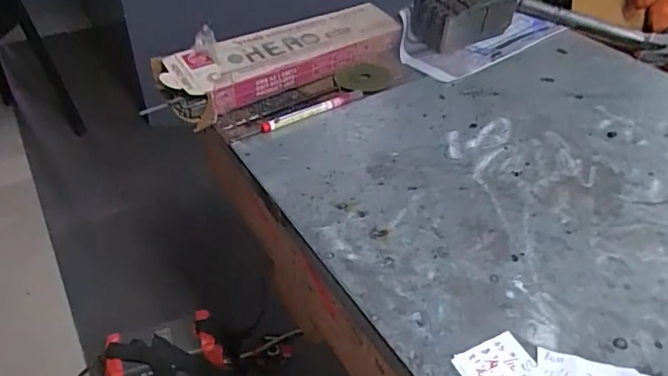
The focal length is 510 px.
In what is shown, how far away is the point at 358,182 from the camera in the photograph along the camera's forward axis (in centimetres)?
51.7

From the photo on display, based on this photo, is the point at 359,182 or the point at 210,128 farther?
the point at 210,128

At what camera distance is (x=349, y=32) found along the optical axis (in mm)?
713

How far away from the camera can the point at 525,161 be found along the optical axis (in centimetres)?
54.7

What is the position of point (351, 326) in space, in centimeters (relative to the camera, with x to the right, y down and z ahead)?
(1.5, 11.6, 43.0)

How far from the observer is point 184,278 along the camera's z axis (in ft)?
5.698

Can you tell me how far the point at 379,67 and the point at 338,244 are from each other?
1.086 ft

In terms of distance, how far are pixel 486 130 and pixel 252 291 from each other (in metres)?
1.312

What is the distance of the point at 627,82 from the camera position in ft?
2.168

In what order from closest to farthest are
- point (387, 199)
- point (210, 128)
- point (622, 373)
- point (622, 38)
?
point (622, 373) < point (387, 199) < point (210, 128) < point (622, 38)

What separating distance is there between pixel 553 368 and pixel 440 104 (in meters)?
0.352

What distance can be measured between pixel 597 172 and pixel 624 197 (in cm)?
3.7

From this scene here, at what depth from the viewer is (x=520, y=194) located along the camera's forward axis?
510mm

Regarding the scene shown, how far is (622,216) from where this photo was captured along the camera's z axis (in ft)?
1.585

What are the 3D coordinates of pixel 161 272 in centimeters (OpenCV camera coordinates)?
(-59.5, 28.9, 174.5)

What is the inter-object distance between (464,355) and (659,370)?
13.7 cm

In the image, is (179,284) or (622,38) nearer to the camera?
(622,38)

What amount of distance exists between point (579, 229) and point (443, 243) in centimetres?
12.7

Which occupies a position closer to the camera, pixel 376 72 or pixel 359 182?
pixel 359 182

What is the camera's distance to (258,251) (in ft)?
5.612

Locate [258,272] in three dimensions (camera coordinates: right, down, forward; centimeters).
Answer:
(-26.2, 29.3, 177.6)

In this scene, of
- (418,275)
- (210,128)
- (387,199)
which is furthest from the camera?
(210,128)

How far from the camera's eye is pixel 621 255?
446mm
